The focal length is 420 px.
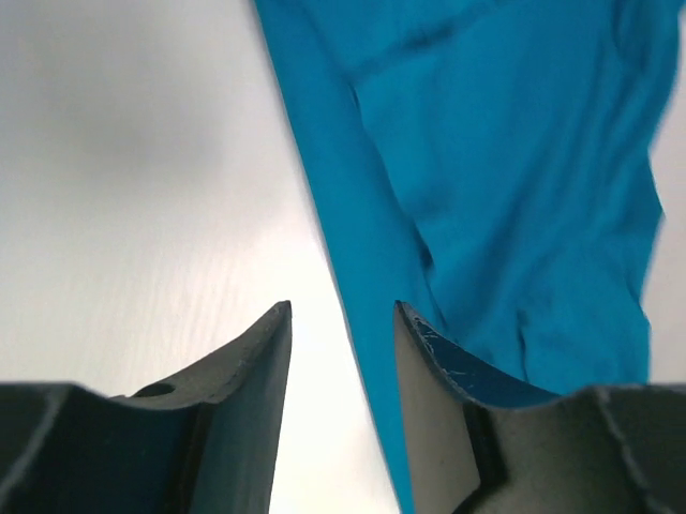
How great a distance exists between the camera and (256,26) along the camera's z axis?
0.569 ft

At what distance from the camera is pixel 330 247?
210 mm

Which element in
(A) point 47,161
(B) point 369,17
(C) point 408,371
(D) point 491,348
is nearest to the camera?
(C) point 408,371

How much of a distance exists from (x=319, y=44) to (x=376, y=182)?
7.1cm

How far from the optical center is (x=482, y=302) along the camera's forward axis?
25.1 cm

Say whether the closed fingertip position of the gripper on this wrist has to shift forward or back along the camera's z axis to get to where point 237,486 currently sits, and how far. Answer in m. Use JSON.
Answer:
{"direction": "back", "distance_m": 0.076}

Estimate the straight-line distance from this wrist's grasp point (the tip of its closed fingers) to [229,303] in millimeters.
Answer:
73

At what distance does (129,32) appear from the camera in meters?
0.16

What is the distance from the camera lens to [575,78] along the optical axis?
9.26 inches

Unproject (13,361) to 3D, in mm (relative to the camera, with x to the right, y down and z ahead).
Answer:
(-144, 44, 176)

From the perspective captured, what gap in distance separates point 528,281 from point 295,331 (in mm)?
155

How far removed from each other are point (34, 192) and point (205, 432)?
0.16 m

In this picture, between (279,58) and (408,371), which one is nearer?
(408,371)

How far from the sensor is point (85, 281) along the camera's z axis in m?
0.18

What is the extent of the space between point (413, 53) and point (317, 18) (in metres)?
0.05

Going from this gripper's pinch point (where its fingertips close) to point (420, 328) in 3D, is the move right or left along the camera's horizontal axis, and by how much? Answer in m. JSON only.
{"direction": "right", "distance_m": 0.023}

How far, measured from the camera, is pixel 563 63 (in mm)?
230

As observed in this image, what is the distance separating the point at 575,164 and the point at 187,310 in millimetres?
242

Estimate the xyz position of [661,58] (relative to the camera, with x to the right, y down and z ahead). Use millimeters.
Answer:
(200, -127, 245)

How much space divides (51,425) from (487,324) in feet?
0.84

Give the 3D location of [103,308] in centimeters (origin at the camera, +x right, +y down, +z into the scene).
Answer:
(-10.8, 2.1, 18.2)

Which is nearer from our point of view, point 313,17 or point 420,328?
point 420,328

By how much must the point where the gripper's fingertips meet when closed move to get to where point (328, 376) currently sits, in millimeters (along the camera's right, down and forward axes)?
(-6, 46, 77)

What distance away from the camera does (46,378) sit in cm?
18.2

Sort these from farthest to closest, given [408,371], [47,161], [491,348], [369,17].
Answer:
1. [491,348]
2. [369,17]
3. [47,161]
4. [408,371]

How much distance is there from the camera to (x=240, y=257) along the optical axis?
0.20m

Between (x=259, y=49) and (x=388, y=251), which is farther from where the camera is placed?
(x=388, y=251)
